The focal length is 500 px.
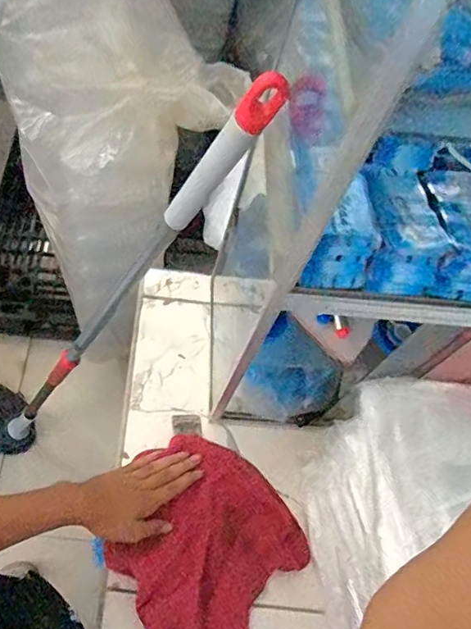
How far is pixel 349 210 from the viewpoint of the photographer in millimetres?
394

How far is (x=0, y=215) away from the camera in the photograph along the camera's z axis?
5.317 ft

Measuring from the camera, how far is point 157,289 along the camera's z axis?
0.763m

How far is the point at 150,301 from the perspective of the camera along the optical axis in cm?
74.5

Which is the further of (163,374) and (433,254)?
(163,374)

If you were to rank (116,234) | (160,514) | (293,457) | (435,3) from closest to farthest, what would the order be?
(435,3) → (160,514) → (293,457) → (116,234)

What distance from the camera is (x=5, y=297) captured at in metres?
1.457

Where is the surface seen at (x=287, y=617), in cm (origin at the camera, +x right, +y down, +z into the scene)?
(5.3, 34.2, 56.2)

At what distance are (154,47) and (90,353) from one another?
83.2 centimetres

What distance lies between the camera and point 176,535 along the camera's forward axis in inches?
22.92

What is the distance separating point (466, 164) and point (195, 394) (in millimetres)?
408

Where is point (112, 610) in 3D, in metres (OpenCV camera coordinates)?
(-0.142, 0.337, 0.533)

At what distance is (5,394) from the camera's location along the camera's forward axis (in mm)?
1355

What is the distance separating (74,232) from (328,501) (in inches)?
26.78

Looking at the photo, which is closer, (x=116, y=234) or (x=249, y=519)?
(x=249, y=519)

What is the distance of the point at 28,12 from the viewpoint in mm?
973

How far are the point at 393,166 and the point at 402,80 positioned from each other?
0.190 m

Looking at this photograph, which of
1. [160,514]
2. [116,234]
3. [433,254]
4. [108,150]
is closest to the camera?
[433,254]

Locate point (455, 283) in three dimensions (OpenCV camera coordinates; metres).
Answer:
(0.163, -0.022, 0.423)

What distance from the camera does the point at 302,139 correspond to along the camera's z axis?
43.1 cm

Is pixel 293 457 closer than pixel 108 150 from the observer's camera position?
Yes

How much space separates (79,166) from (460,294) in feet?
2.149

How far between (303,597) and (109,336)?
3.316 ft
